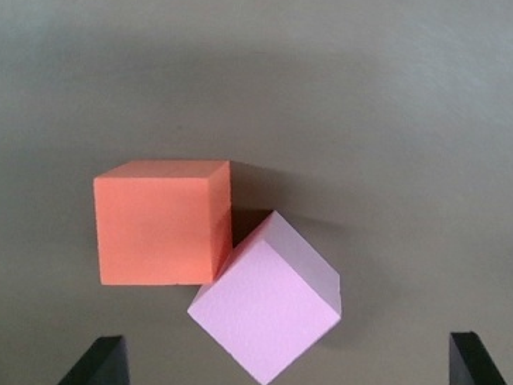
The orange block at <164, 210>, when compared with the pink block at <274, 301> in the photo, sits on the left.
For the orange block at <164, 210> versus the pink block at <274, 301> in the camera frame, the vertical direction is up.
